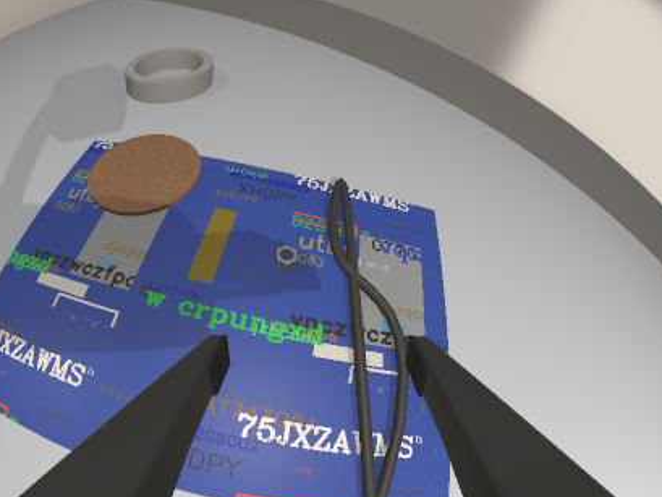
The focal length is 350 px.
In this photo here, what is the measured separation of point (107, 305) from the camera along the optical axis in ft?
0.554

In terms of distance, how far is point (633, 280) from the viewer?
1.038ft

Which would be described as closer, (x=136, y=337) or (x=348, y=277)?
(x=136, y=337)

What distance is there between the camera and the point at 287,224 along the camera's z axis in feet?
0.772

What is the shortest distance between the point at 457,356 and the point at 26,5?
930mm

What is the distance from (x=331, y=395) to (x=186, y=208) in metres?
0.155

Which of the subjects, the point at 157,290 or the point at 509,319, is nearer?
the point at 157,290

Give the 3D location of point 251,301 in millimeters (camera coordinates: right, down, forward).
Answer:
(-46, 31, 194)

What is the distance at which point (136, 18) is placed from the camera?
1.471 feet

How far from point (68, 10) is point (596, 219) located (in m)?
1.058

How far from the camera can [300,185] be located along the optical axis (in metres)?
0.262

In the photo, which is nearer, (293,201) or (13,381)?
(13,381)

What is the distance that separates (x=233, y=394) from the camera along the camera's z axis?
0.525 ft

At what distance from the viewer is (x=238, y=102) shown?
31.8 centimetres

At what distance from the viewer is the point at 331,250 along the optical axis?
231 mm

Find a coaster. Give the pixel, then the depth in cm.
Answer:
(144, 175), 22.8 cm

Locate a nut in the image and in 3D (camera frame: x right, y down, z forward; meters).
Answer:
[285, 253], at (-0.029, 0.003, 0.218)

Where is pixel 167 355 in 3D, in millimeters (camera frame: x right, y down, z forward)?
(-87, 56, 163)

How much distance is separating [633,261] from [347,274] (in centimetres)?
42.2
